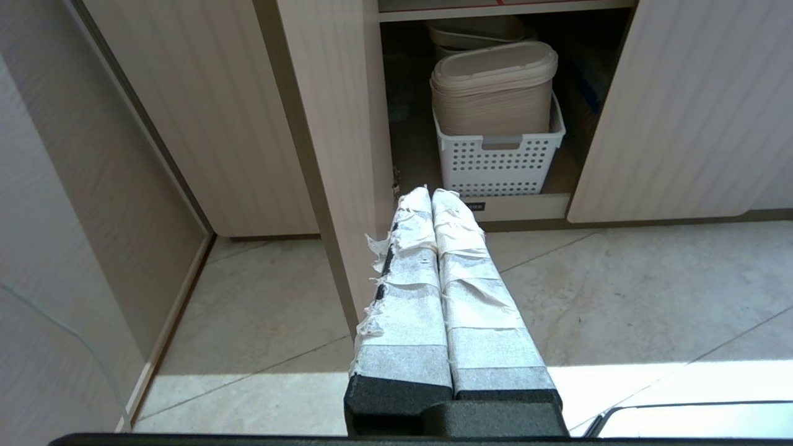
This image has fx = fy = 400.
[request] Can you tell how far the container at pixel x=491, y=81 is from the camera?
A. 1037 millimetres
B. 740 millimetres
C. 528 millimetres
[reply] B
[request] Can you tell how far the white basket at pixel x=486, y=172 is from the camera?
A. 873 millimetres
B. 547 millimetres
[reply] A
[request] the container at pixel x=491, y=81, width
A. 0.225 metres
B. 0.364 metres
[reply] A
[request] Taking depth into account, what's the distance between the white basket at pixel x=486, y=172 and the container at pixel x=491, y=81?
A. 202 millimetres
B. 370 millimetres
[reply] A
